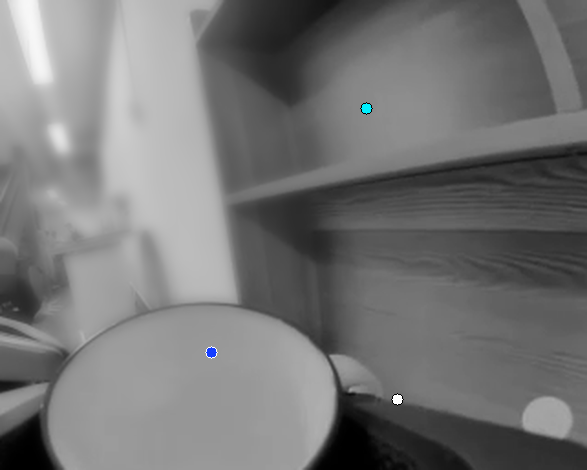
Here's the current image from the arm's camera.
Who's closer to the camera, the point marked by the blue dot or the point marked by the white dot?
the point marked by the blue dot

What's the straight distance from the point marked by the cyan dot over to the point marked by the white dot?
around 355 mm

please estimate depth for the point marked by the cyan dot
around 318 mm

